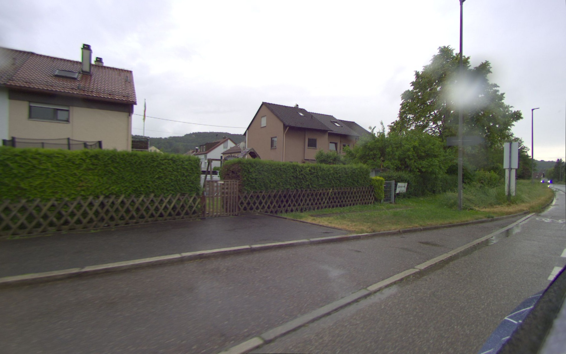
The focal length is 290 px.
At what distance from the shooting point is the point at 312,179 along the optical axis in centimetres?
1062

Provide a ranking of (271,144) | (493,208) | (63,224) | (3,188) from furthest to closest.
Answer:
(271,144), (493,208), (63,224), (3,188)

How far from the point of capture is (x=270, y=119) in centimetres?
3414

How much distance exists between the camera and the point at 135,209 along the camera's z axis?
678 cm

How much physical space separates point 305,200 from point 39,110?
16820 mm

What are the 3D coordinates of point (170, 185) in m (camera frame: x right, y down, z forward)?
(-2.72, 0.30, 7.34)

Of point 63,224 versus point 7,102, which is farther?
point 7,102

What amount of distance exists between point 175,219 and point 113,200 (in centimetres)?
144

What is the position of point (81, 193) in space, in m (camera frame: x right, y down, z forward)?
(-4.16, 0.40, 6.16)

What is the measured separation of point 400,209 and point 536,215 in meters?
5.69

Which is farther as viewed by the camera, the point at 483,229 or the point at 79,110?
the point at 79,110

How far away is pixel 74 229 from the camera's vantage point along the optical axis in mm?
5978

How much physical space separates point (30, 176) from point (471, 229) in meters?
10.6

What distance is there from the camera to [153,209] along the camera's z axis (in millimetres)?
7056

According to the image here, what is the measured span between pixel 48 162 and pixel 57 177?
310 millimetres

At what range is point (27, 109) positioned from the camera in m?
16.4

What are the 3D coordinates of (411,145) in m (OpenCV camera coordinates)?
(7.04, -1.43, 15.59)

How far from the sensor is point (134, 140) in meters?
22.0

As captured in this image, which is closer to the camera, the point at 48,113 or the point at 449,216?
the point at 449,216

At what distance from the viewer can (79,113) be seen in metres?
17.6

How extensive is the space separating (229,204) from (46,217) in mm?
4130

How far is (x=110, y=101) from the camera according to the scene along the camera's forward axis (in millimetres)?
17854

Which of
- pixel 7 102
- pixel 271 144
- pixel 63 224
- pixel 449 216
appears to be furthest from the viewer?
pixel 271 144
